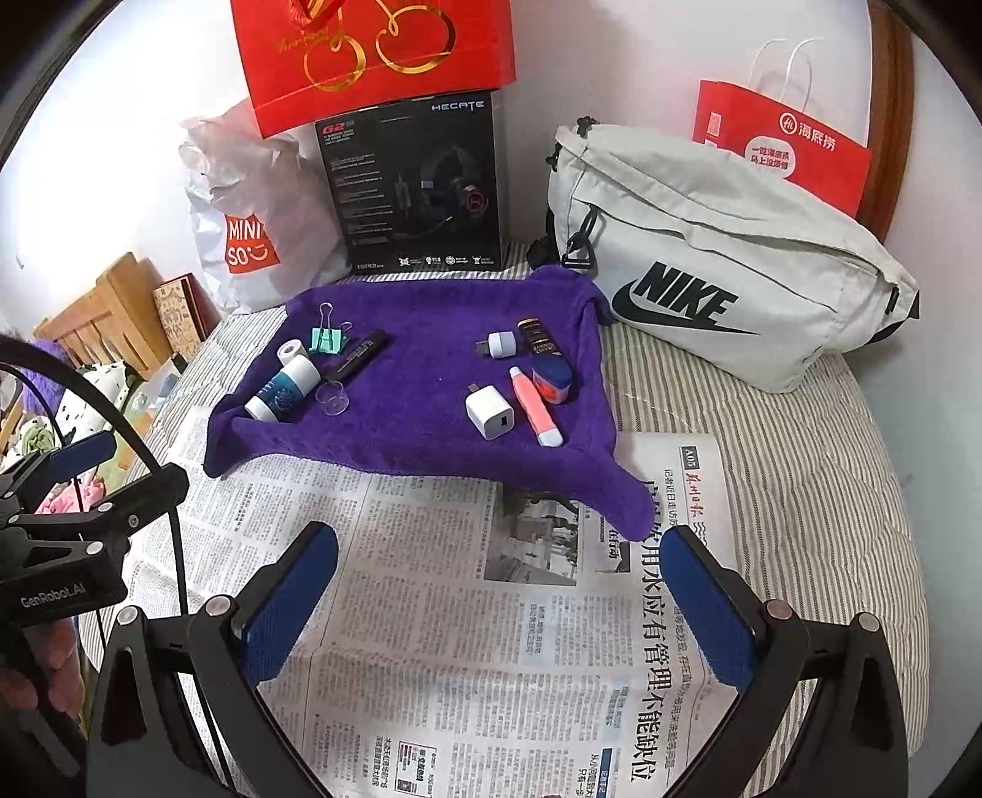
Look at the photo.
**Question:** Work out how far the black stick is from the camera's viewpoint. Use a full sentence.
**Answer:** Seen from the camera, the black stick lies at a depth of 347 millimetres.

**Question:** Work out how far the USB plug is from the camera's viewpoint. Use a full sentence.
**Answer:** Seen from the camera, the USB plug lies at a depth of 332 millimetres.

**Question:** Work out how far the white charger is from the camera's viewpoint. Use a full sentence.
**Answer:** Seen from the camera, the white charger lies at a depth of 273 millimetres.

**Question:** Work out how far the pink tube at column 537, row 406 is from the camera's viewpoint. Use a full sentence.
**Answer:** Seen from the camera, the pink tube at column 537, row 406 lies at a depth of 294 millimetres.

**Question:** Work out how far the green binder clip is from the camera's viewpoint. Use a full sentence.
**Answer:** Seen from the camera, the green binder clip lies at a depth of 364 millimetres.

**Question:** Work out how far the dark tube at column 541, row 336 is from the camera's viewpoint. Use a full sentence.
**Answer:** Seen from the camera, the dark tube at column 541, row 336 lies at a depth of 349 millimetres.

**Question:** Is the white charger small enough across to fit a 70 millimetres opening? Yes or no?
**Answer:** Yes.

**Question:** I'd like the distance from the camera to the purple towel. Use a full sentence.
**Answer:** The purple towel is at a depth of 339 millimetres.

